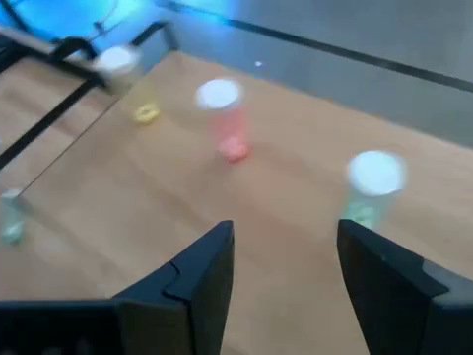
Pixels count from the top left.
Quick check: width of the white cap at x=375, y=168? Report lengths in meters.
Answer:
0.028m
